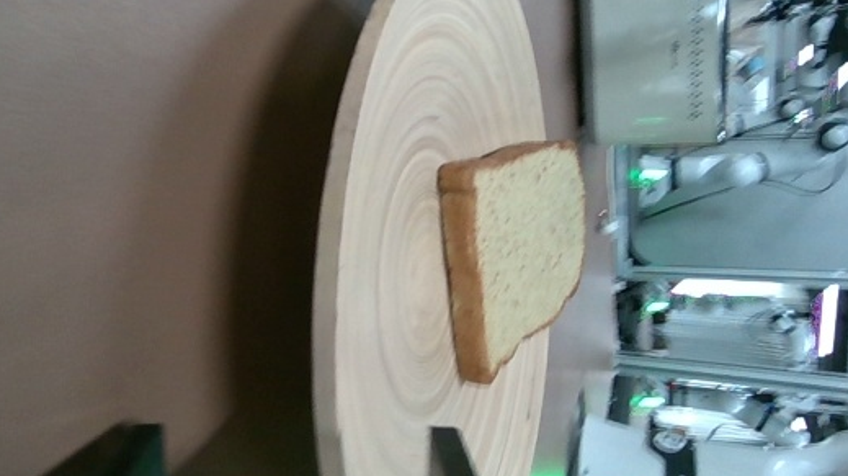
Prompt: up or down in the picture so the gripper points at the bread at column 515, row 202
Response: up

Prompt: up or down in the picture so the gripper points at the round light-wood plate at column 441, row 82
Response: up

Prompt: How far apart sideways are the gripper tips and the bread at column 515, row 202, and in what direction (cm)? Count left as positive.
Response: -10.5

Prompt: How far is the round light-wood plate at column 441, row 82 laterally from where the fingertips are (cm)? Count left as positive.
Response: -5.8

Prompt: Depth reading at the bread at column 515, row 202 (cm)?
Response: 33.5

